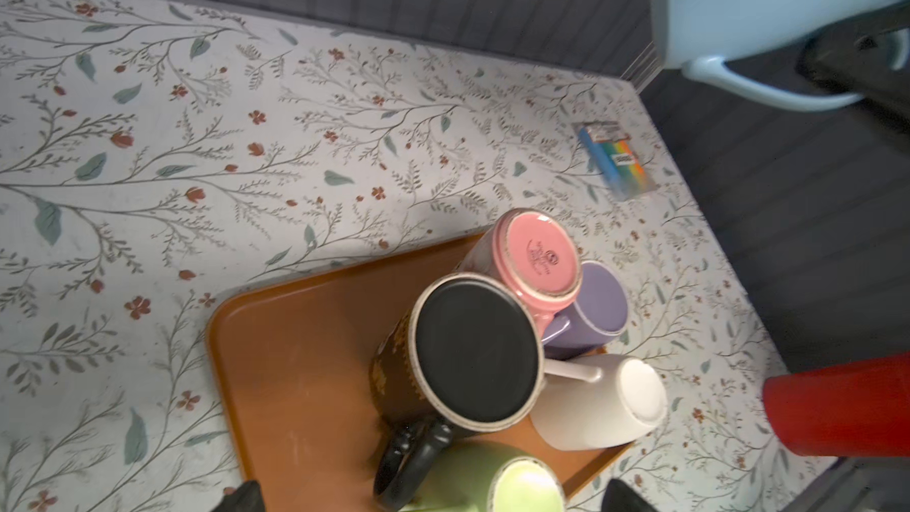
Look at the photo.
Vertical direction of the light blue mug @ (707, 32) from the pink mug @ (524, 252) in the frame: up
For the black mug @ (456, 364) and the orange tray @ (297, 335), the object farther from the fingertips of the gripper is the orange tray.
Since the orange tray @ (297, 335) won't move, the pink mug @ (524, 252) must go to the left in the image to meet it.
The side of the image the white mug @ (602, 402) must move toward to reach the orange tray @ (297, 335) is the left.
